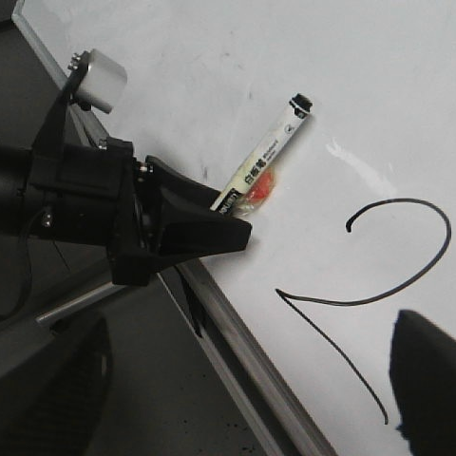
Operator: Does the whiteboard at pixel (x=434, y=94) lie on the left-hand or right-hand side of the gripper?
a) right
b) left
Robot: a) right
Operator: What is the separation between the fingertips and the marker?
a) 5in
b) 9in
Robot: b) 9in
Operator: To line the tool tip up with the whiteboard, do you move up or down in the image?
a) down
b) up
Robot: b) up
